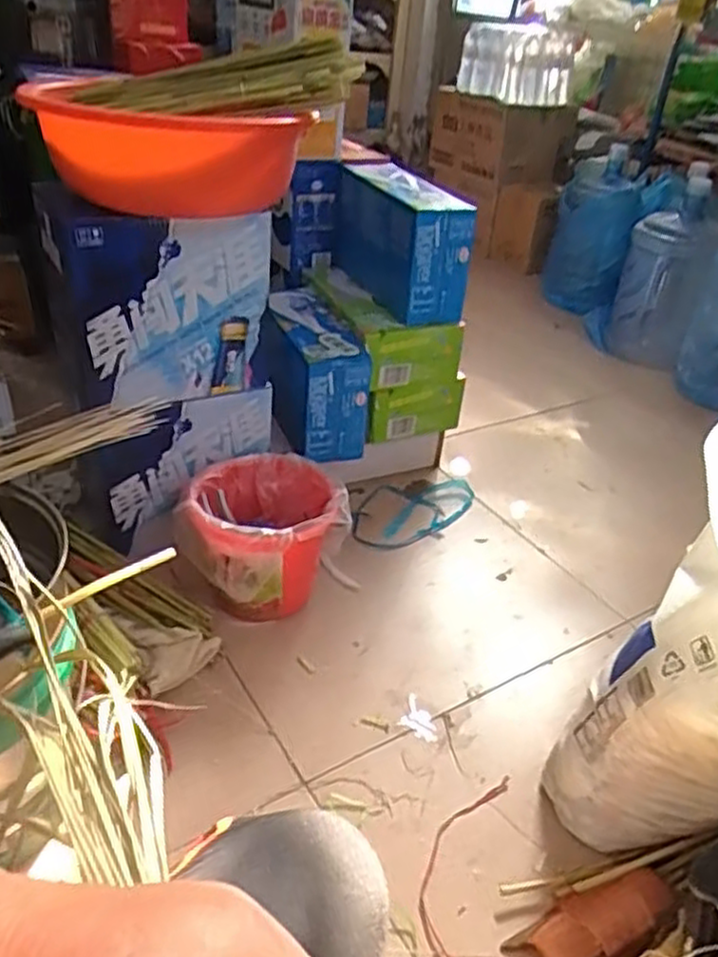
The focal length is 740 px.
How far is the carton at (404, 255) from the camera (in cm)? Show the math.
Edge pixels: (402, 167), (402, 324)
True size ~ 29.8 cm
Size in pixels = 324 - 167 = 157 px
Depth = focal length * true size / size in pixels = 740 * 29.8 / 157 = 140.5 cm
